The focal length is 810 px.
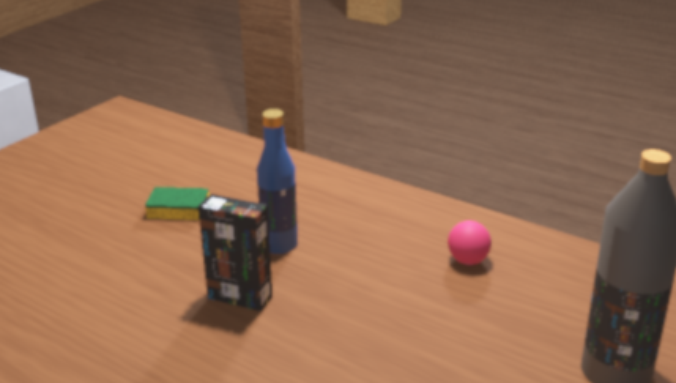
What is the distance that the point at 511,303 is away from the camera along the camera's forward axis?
3.868 ft

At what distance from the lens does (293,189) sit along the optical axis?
4.117 feet

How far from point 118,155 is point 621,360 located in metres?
1.017

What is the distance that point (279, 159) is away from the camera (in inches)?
48.06

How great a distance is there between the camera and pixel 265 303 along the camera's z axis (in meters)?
1.173

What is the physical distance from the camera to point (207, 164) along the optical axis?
1.556m

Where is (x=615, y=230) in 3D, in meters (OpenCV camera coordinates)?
(0.315, 0.045, 0.927)

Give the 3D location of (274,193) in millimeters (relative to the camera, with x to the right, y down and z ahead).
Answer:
(-96, 2, 1237)

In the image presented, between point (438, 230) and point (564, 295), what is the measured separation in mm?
240

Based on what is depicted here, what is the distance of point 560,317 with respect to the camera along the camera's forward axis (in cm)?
115.0

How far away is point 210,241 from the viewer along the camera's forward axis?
113.9cm

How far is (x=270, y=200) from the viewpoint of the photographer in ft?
4.087

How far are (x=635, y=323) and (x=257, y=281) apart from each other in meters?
0.496

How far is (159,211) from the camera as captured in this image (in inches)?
54.24

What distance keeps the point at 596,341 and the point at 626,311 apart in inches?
2.70

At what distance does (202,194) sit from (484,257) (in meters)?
0.493

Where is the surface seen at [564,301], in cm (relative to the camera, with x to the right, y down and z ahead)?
(32.6, 15.8, 118.1)
